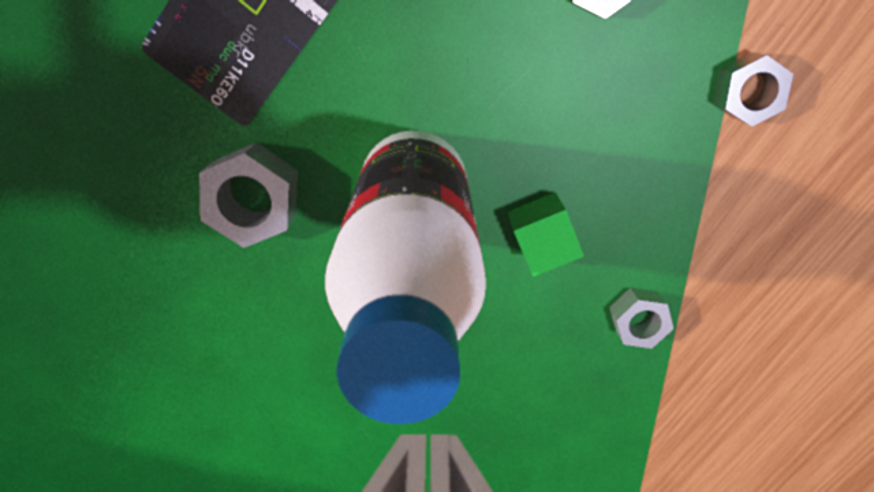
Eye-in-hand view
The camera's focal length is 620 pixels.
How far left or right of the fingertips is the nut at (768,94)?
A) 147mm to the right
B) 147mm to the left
A
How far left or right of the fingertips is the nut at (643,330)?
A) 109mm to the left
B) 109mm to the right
B
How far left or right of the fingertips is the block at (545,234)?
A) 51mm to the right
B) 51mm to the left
A
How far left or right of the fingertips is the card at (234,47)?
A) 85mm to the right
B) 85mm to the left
B
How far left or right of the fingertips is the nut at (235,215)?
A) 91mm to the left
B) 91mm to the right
A
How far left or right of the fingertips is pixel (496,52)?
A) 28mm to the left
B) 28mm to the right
B
